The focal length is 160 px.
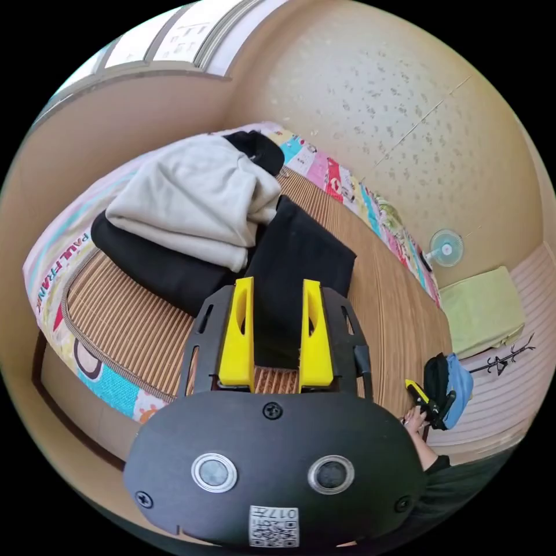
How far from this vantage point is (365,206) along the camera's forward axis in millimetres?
988

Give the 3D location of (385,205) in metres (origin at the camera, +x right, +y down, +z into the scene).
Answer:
(0.952, -0.725, 1.211)

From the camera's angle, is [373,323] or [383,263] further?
[383,263]

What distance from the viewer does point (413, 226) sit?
1.417 metres

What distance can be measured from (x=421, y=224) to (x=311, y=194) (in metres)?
1.640

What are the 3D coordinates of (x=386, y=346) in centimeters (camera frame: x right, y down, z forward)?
(37.4, 21.8, 48.9)

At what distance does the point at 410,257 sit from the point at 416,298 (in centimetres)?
51.4

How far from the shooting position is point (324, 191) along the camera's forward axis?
0.739 meters

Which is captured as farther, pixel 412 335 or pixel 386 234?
pixel 386 234

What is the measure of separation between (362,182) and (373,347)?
155.9 centimetres

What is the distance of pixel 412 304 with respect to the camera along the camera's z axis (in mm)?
762

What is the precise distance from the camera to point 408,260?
3.455 ft

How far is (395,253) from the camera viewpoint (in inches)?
36.27

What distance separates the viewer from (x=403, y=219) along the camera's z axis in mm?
1415

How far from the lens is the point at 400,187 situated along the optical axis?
1.184 meters

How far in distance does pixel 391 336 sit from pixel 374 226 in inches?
27.74

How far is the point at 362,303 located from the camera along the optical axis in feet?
1.655

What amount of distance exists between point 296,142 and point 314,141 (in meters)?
0.276

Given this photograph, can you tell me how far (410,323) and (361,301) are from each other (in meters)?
0.436

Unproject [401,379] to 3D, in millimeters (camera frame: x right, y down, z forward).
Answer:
(464, 362, 467)
